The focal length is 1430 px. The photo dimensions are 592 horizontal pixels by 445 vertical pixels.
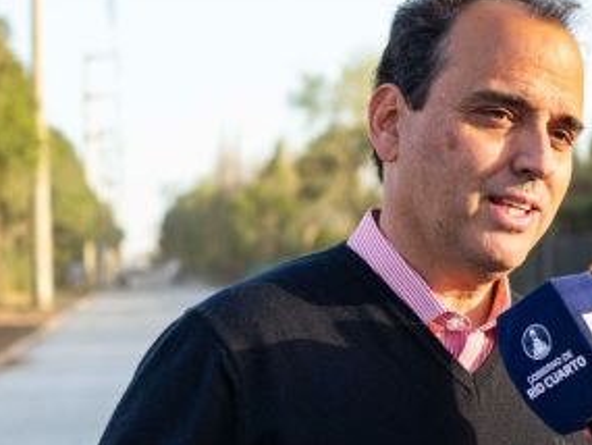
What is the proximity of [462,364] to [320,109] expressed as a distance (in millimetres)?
59622

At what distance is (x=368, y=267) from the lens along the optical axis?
7.50 ft

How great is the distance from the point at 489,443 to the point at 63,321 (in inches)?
1309

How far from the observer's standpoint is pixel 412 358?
2.16 metres

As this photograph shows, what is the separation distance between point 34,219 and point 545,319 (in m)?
36.4

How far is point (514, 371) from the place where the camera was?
2013 mm

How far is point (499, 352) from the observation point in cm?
215

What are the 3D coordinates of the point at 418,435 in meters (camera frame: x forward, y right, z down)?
(2.08, 0.18, 0.31)

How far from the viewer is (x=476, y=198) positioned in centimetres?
227

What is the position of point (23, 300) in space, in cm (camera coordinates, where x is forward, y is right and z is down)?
(4637, -844, 245)

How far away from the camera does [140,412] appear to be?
2.05 m

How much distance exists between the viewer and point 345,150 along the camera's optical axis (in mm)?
58645

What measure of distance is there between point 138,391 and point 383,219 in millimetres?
534

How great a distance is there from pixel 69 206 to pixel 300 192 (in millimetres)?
10170

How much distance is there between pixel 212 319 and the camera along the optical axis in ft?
6.94

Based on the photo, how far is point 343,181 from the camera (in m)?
58.2

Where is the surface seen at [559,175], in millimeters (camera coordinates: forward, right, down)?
(2344, 437, -78)

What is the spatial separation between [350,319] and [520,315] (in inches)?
11.2
